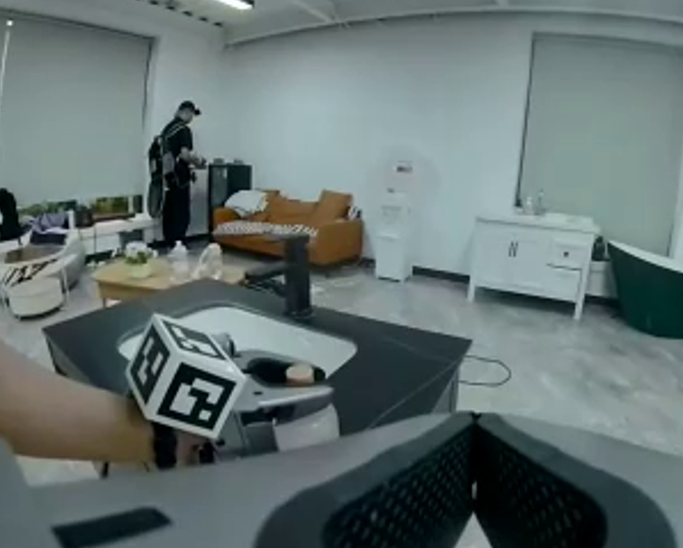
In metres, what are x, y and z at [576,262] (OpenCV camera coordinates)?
(1.750, -0.071, 2.211)

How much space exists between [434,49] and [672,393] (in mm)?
3534

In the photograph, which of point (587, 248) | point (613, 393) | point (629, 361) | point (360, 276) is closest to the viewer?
point (613, 393)

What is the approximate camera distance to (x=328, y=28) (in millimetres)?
3600

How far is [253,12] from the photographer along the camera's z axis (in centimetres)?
374.1

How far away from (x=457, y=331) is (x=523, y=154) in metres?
1.793

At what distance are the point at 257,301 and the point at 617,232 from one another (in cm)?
304.0

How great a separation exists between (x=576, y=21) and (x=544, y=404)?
3.204 m

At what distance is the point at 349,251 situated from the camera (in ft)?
12.406

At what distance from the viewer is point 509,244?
249.7 cm

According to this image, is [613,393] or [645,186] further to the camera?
[645,186]

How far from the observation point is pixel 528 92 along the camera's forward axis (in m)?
2.592

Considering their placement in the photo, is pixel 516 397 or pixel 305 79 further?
pixel 305 79

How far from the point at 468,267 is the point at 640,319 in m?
1.685

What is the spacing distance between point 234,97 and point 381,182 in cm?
257.1

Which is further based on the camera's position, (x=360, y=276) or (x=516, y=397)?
(x=360, y=276)

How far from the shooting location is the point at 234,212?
4.305m

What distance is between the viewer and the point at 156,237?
4442 mm

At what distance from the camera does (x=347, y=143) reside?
12.301 ft

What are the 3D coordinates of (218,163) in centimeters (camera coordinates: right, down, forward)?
(-151.1, -127.0, 425.7)

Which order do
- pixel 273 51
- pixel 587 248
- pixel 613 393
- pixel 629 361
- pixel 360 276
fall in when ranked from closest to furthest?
pixel 613 393 < pixel 629 361 < pixel 587 248 < pixel 360 276 < pixel 273 51

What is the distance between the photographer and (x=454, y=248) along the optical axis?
3.288 metres

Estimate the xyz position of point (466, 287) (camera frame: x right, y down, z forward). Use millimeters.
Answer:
(1155, 140, 3136)
